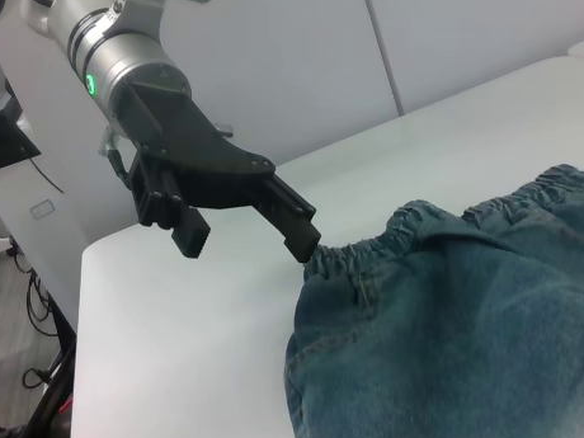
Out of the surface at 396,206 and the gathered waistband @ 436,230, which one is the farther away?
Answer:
the surface at 396,206
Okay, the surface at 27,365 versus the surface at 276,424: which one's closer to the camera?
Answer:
the surface at 276,424
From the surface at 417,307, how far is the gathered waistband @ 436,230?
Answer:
approx. 2.5 inches
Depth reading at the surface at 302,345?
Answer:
approx. 18.9 inches
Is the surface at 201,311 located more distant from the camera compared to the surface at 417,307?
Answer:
yep
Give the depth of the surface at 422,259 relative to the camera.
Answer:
approx. 20.3 inches
